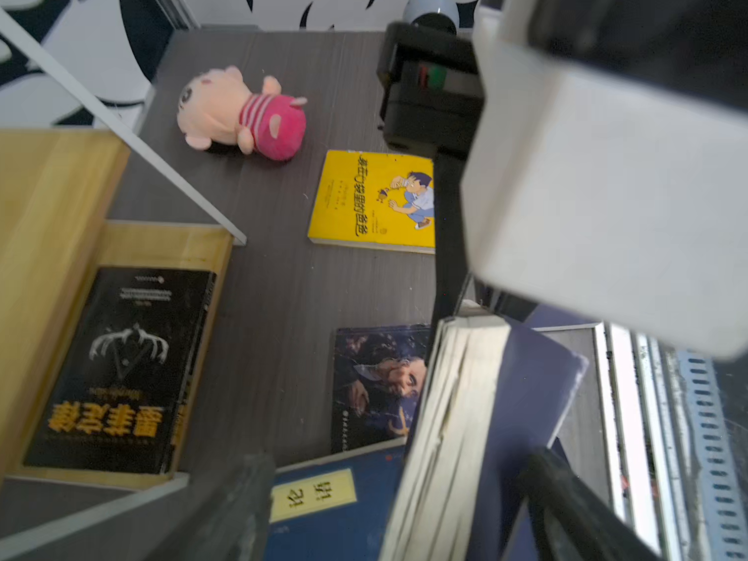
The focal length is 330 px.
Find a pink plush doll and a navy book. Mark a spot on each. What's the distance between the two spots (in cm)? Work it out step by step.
Pink plush doll: pixel (225, 114), depth ~ 46.5 cm
Navy book: pixel (377, 356), depth ~ 40.0 cm
Offset across the image ~ 37.3 cm
Depth offset = 46.5 - 40.0 = 6.5 cm
Distance = sqrt(offset across the image**2 + depth offset**2) = sqrt(37.3**2 + 6.5**2) = 37.9 cm
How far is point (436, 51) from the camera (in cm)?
9.9
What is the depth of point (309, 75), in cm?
57.7
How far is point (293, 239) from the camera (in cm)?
47.5
